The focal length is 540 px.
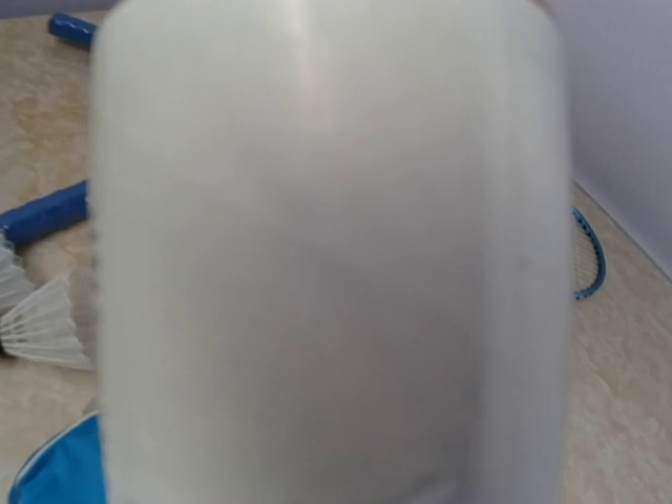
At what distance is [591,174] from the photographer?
656 millimetres

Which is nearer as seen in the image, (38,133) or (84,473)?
(84,473)

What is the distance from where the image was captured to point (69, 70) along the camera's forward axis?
50.7 cm

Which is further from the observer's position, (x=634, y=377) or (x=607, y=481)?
(x=634, y=377)

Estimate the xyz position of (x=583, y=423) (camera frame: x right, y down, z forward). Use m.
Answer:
(0.202, 0.137, 0.394)

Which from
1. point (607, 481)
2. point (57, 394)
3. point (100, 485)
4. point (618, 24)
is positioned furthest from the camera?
point (618, 24)

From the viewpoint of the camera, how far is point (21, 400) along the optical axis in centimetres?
28.5

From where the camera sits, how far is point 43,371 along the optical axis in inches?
11.89

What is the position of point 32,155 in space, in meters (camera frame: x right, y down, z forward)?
(-0.253, -0.082, 0.415)

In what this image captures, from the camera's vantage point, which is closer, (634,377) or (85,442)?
(85,442)

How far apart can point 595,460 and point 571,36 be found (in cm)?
51.6

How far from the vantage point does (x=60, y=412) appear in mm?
289

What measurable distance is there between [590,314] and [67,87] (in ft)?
1.83

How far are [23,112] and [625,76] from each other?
661 millimetres

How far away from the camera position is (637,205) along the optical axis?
61.3cm

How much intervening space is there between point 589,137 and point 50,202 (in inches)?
24.33

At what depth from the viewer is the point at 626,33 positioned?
566mm

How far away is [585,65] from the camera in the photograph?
2.042ft

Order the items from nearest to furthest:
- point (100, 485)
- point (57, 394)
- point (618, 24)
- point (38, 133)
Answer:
point (100, 485)
point (57, 394)
point (38, 133)
point (618, 24)

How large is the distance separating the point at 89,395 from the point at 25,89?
33.3 cm

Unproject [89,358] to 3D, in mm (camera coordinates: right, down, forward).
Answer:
(-139, 61, 289)

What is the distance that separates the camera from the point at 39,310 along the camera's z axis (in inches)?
11.07

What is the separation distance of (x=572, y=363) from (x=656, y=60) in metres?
0.38
